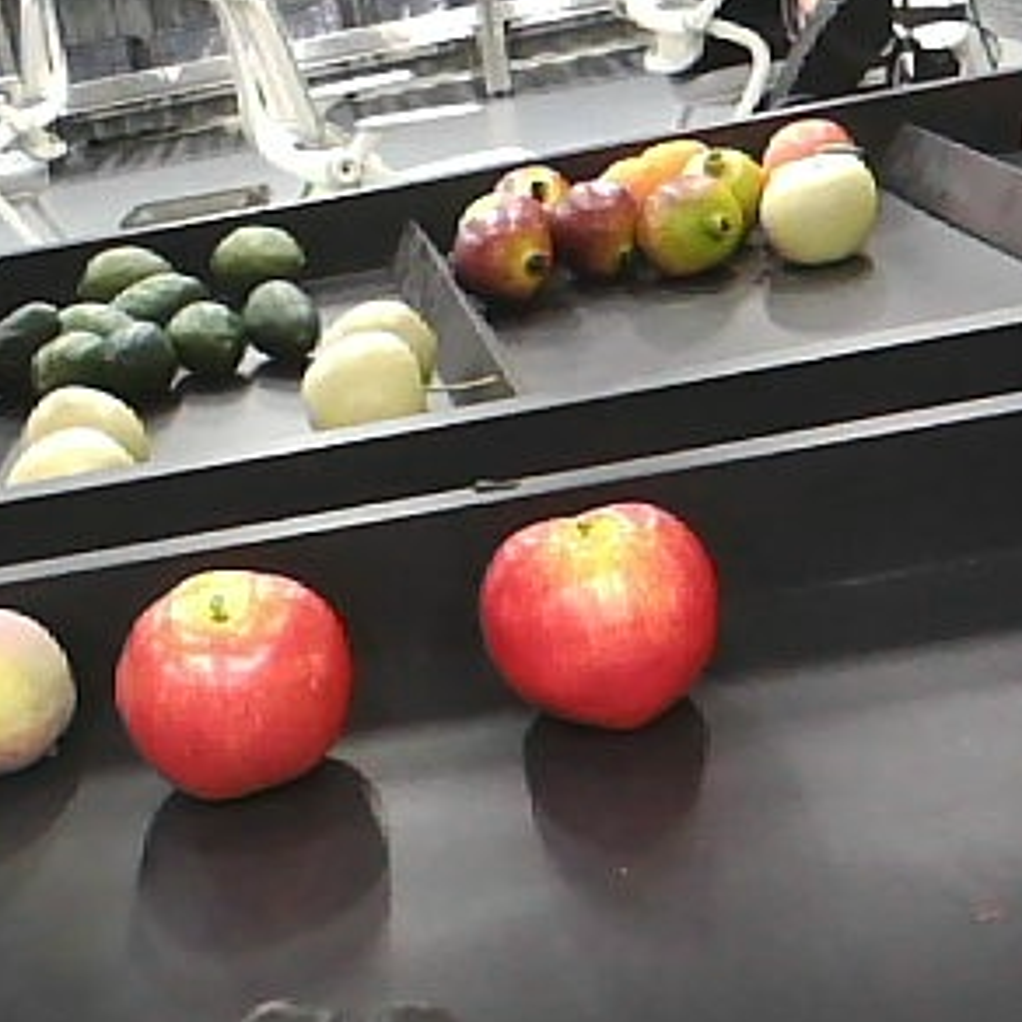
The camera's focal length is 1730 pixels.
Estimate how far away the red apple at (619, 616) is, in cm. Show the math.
Actual size ≈ 9.5 cm
Endpoints: (489, 647), (717, 593)
Size in pixels = √((717 − 489)² + (647 − 593)²) = 234 px
Depth = focal length × actual size / size in pixels = 1730 × 9.5 / 234 = 70.2 cm
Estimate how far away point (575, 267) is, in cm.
138.1
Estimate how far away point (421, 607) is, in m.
0.818
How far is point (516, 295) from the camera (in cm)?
134.0
